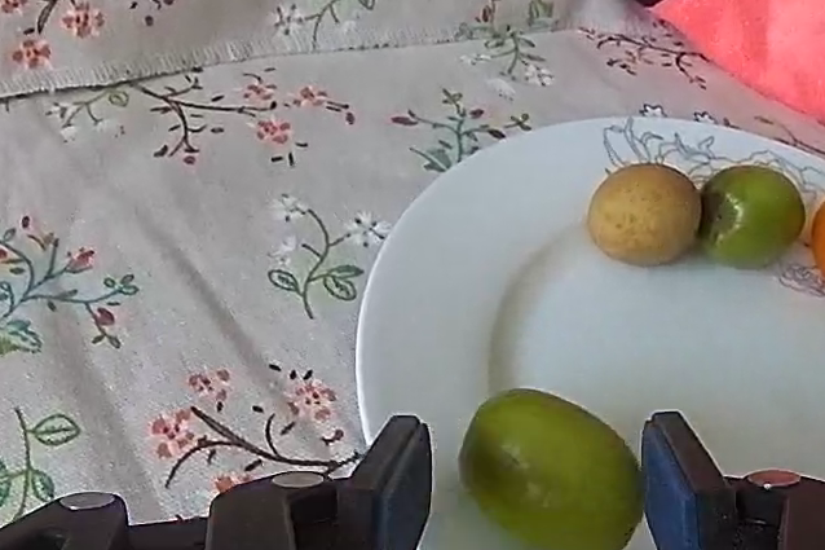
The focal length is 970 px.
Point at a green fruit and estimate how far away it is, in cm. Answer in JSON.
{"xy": [751, 214], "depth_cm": 25.0}
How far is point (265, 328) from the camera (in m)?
0.217
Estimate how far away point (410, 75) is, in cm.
30.3
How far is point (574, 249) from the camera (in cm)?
25.1
